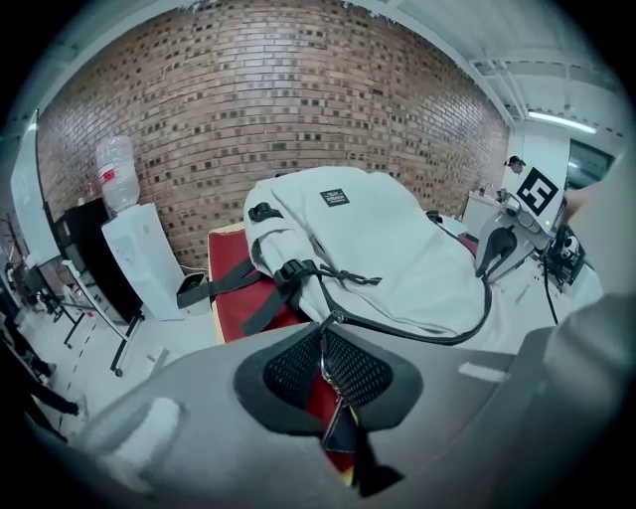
The point at <364, 250> vs the point at <395, 214>, which is nearer the lens?
point at <364, 250>
The point at <432, 202> vs the point at <199, 238>, which is nearer the lens?
point at <199, 238>
The point at <423, 204> vs the point at <246, 189>, which is nearer the lens?
point at <246, 189>
depth of the point at <240, 138>
Give it in millimetres. Just the number.
736
Could you tell me how far apart the point at <423, 204> and the point at <364, 250> really are? Give it in millimetres. Just the number.
1706
